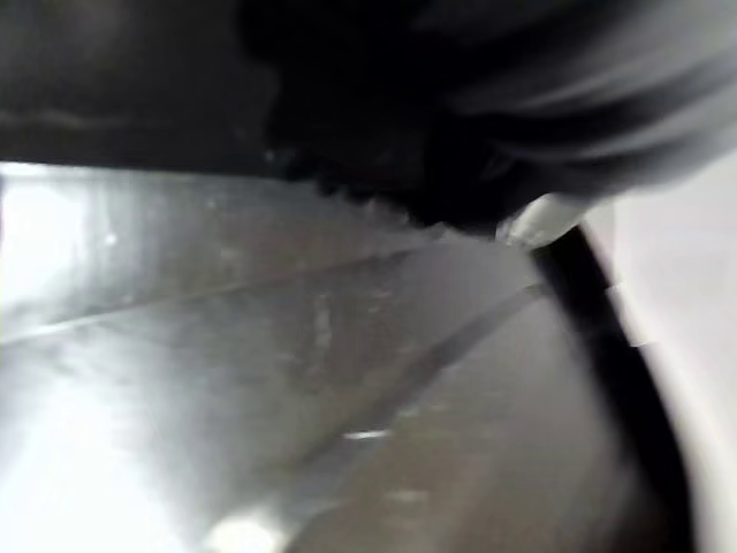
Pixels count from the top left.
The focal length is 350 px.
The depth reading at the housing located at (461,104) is 6.4 centimeters.
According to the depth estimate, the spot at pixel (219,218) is 9.3 centimeters from the camera.
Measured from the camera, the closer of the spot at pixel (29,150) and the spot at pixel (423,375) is the spot at pixel (29,150).
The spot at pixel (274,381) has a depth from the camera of 7.2 centimeters.
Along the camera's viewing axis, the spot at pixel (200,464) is 6.0 centimeters out.
